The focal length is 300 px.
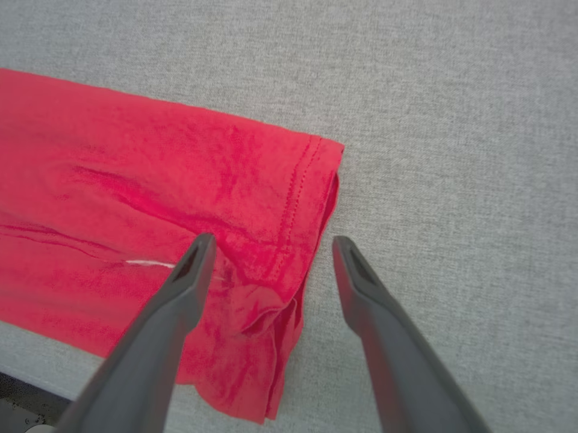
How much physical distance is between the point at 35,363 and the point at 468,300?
23.8cm

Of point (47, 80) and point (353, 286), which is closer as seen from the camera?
point (353, 286)

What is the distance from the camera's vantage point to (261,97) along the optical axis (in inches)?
6.42

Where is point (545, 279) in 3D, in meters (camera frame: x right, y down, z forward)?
(0.116, 0.029, 0.141)

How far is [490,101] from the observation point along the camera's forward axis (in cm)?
15.6

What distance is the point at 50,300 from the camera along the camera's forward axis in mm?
155

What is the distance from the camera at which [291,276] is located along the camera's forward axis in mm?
136

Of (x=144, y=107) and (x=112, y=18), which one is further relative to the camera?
(x=112, y=18)

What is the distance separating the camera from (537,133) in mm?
151

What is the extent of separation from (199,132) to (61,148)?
0.281 feet

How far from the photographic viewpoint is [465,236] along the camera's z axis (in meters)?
0.145

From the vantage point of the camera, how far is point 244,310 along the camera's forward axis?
0.447ft

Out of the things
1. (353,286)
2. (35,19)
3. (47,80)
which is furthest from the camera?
(35,19)

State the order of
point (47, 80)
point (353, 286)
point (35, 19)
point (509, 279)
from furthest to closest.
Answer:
point (35, 19), point (47, 80), point (509, 279), point (353, 286)

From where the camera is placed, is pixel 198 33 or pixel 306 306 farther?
pixel 198 33

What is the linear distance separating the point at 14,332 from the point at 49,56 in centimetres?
18.0

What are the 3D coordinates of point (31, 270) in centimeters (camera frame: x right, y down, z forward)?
(-15.1, 3.2, 15.7)

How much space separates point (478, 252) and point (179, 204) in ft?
0.476

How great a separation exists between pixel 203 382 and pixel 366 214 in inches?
4.58

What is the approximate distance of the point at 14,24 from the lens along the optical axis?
0.187 m

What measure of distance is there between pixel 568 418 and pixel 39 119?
1.007ft

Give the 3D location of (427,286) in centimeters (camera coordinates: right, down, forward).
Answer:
(6.4, 3.3, 14.4)

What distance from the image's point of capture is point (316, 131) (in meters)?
0.158
